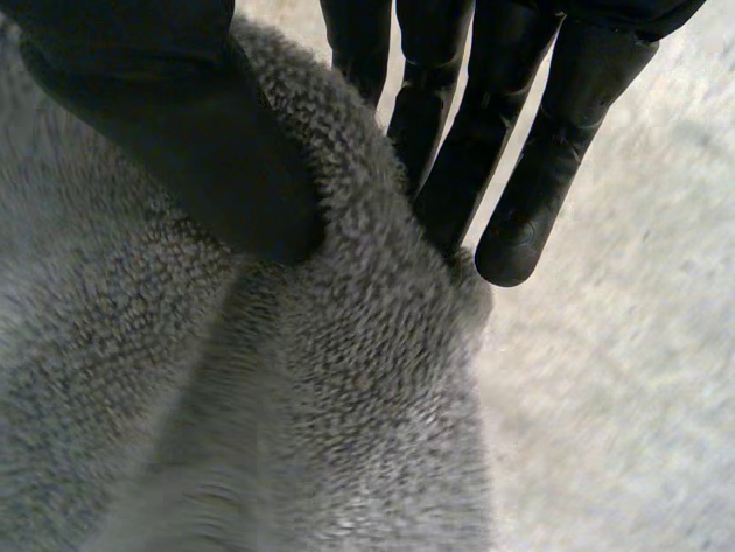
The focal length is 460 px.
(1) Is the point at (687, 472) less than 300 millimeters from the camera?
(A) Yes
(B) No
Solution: (B) No
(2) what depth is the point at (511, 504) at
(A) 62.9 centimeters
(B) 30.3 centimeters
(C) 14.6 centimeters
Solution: (A) 62.9 centimeters
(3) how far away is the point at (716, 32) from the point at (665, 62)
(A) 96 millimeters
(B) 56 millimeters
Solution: (B) 56 millimeters
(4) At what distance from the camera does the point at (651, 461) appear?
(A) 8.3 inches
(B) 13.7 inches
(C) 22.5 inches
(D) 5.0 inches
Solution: (C) 22.5 inches
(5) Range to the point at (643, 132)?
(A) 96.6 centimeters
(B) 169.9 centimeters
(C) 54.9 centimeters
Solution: (C) 54.9 centimeters
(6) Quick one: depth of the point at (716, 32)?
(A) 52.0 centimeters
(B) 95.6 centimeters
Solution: (A) 52.0 centimeters
